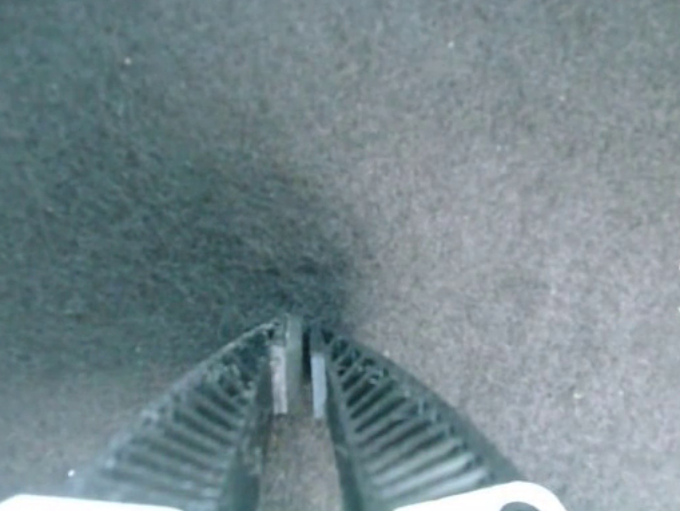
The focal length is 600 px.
Depth to pixel (152, 30), please. (Unit: cm)
12.7 cm
Depth to pixel (608, 432), please. (Unit: cm)
14.6 cm
Depth to pixel (277, 226), please. (Unit: cm)
13.6 cm
Depth to pixel (627, 217), please. (Unit: cm)
13.7 cm
Depth to pixel (36, 130), please. (Unit: cm)
13.1 cm
Depth to pixel (207, 327), please. (Unit: cm)
14.1 cm
How much distance lies between pixel (152, 30) and pixel (36, 130), point to point? (Unit: cm)
3.3 cm
Given 14 cm, is pixel (432, 488) nearer the camera than that?
Yes
